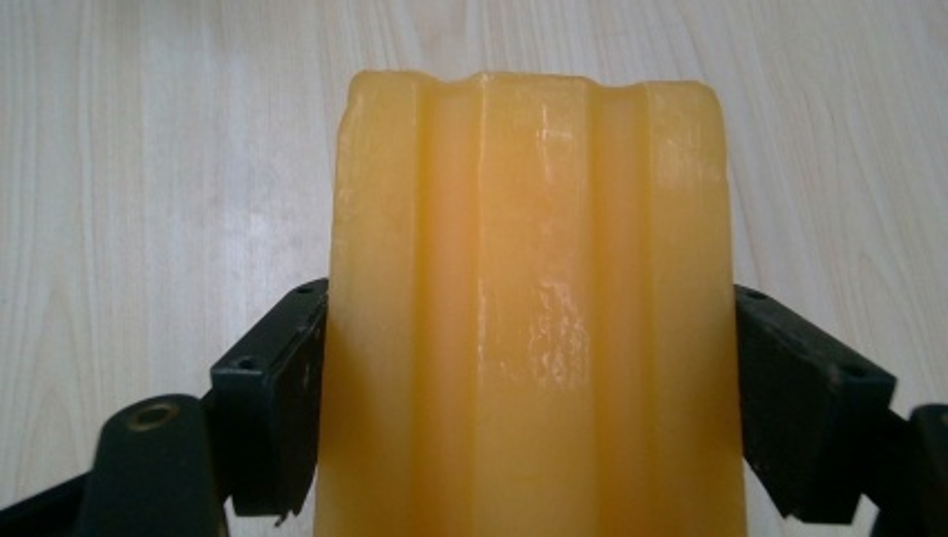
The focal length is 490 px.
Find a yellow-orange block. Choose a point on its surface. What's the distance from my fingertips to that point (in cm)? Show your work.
Where the fingertips would meet: pixel (511, 296), depth ~ 11.2 cm
Yellow-orange block: pixel (531, 417), depth ~ 7.5 cm
Ahead = object depth - fingertip depth = 7.5 - 11.2 = -3.7 cm
Right of the fingertips ~ 0.0 cm
Down from the fingertips ~ 1.6 cm
Straight-line distance = sqrt(ahead**2 + right**2 + down**2) = sqrt((-3.7)**2 + 0.0**2 + 1.6**2) = 4.0 cm
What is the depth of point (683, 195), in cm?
8.1
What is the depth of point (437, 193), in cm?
8.2
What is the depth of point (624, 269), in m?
0.080
